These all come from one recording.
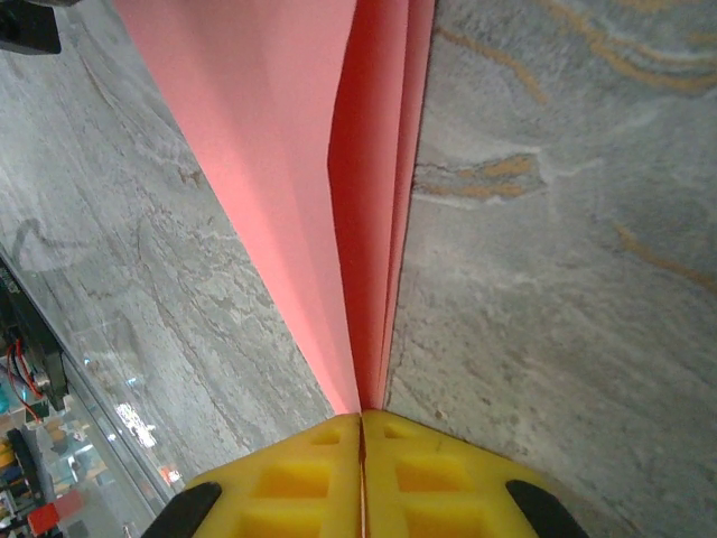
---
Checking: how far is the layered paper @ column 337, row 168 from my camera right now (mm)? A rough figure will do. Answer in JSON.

{"answer_mm": 80}

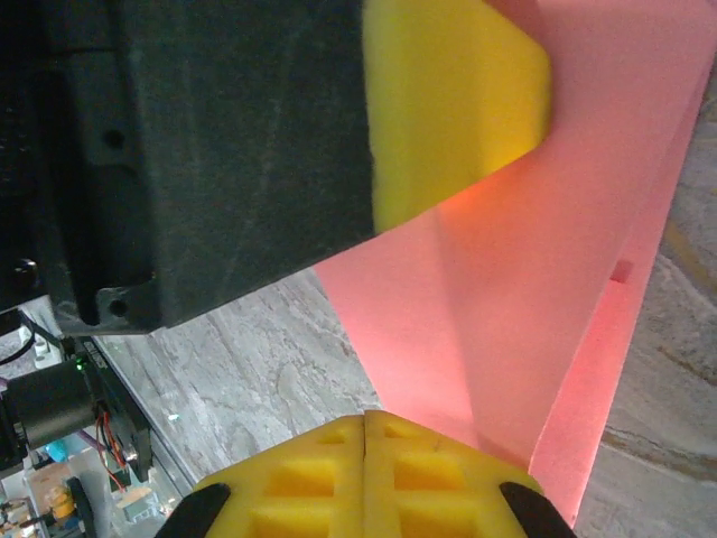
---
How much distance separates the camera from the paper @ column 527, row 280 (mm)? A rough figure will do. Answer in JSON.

{"answer_mm": 90}

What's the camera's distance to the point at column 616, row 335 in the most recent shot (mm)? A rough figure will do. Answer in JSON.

{"answer_mm": 80}

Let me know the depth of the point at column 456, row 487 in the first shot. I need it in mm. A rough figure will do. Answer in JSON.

{"answer_mm": 71}

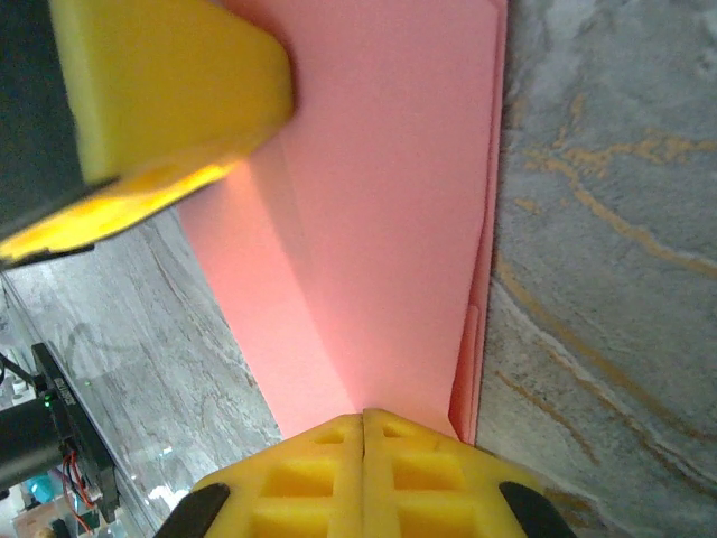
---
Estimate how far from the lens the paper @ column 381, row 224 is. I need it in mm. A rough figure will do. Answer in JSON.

{"answer_mm": 79}

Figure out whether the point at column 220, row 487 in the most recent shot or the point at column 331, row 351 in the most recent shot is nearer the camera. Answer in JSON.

{"answer": "point at column 220, row 487 in the most recent shot"}

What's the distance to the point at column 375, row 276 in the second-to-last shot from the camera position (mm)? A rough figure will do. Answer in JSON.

{"answer_mm": 120}

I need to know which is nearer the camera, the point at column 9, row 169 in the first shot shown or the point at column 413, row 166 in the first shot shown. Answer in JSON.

{"answer": "point at column 413, row 166 in the first shot shown"}

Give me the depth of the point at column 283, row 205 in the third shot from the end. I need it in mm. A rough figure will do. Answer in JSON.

{"answer_mm": 94}

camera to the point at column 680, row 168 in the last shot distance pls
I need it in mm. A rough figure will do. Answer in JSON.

{"answer_mm": 47}

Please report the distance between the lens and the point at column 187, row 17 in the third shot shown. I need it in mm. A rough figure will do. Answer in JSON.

{"answer_mm": 70}

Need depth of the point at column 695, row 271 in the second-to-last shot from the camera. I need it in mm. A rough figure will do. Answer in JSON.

{"answer_mm": 69}

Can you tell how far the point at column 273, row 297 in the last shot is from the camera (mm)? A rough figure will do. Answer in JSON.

{"answer_mm": 111}

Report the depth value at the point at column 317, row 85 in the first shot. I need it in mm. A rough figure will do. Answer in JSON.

{"answer_mm": 78}

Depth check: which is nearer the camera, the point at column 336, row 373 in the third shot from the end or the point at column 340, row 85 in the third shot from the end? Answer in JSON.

{"answer": "point at column 340, row 85 in the third shot from the end"}

